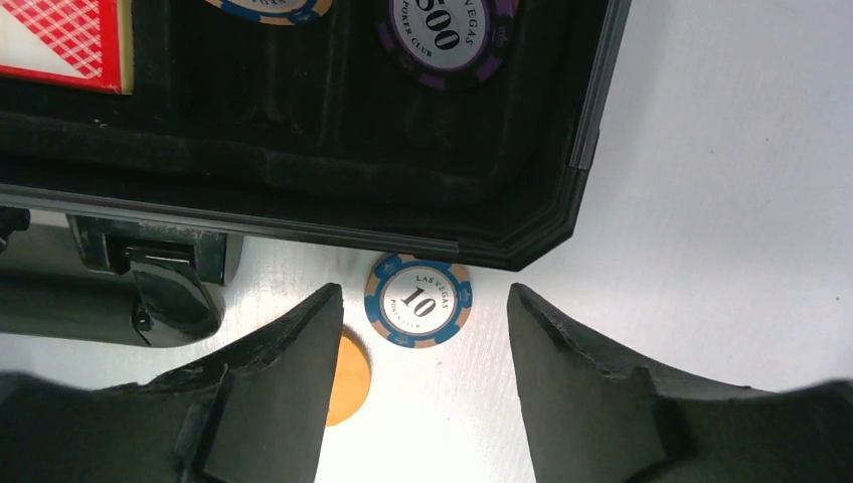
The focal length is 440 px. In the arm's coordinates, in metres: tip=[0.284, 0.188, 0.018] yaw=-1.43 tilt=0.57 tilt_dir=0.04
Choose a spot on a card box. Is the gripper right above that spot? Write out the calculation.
Card box: pixel (60, 40)
Where the gripper would land: (423, 277)
Gap right in the picture ≈ -0.088 m
Gap up in the picture ≈ 0.076 m
Picture right, in the arm's axes = (cos(yaw), sin(yaw)) = (cos(-1.43), sin(-1.43)) = (0.140, -0.990)
Picture up, in the arm's axes = (-sin(yaw), cos(yaw)) = (0.990, 0.140)
Move = gap right × picture right + gap up × picture up = -0.088 × (0.140, -0.990) + 0.076 × (0.990, 0.140) = (0.063, 0.098) m
Target = tip + move = (0.284, 0.188) + (0.063, 0.098) = (0.347, 0.286) m
Distance to move = √(0.063² + 0.098²) = 0.117 m
Lined up (within 0.02 m)? 0.117 ≥ 0.02, so no
